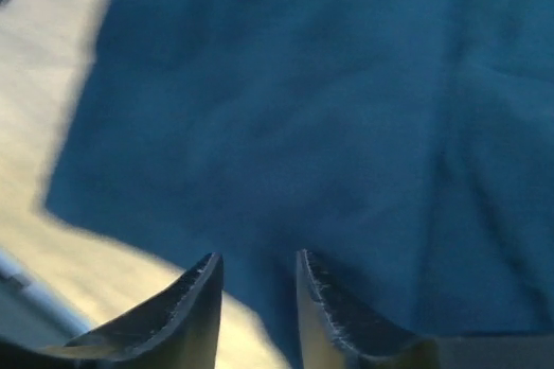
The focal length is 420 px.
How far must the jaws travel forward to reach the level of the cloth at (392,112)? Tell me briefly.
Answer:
Something like 50mm.
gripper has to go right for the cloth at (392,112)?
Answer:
Yes
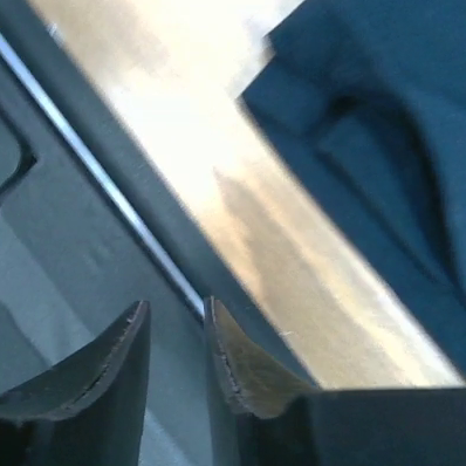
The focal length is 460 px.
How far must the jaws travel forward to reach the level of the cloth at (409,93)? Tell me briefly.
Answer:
Something like 50mm.
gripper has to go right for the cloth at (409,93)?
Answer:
Yes
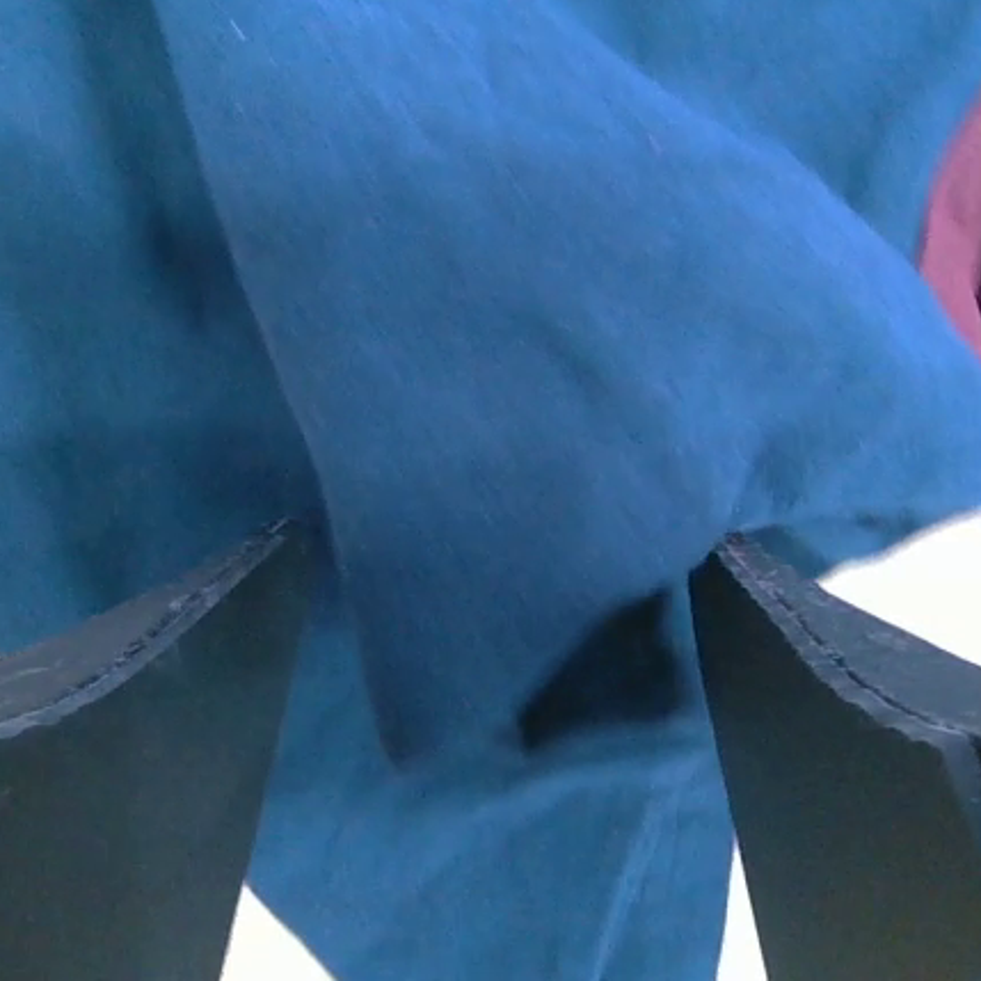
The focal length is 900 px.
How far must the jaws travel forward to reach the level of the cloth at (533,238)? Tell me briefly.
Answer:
Something like 15mm.
